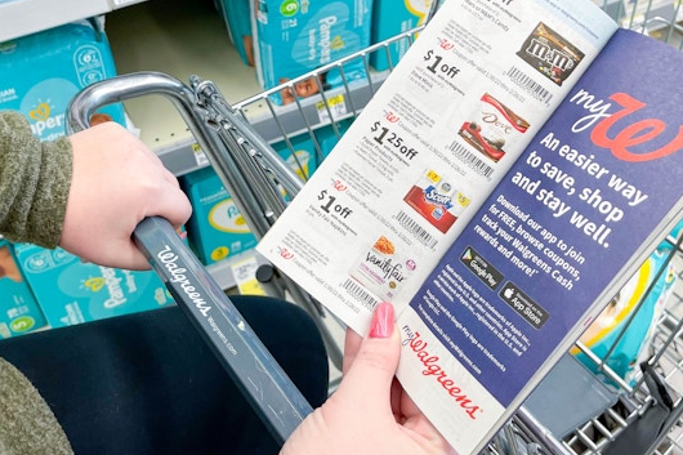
Question: How much distance separates the camera from the coupon booklet located at <509, 186> (cm)?
Answer: Its depth is about 62.7cm.

Question: how far away is the spot at pixel <655, 141> from the camera in this shot
I need it in cm.
Answer: It's roughly 59.4cm from the lens.

Question: Distance of the spot at pixel <366, 435> from the lens (cm)?
Answer: About 61.5cm.

Question: From where the camera stands, is the spot at pixel <382, 317> or the spot at pixel <199, 12> closer?
Answer: The spot at pixel <382, 317> is nearer.

Question: Measure the spot at pixel <655, 141> to the spot at pixel <382, 317>, straight line. I need it in cm.
Answer: They're about 18.7cm apart.

Question: Estimate the real-world distance between the coupon booklet located at <509, 186> and the spot at pixel <366, 435>. I need it in cm.
Answer: Just about 16.4cm.

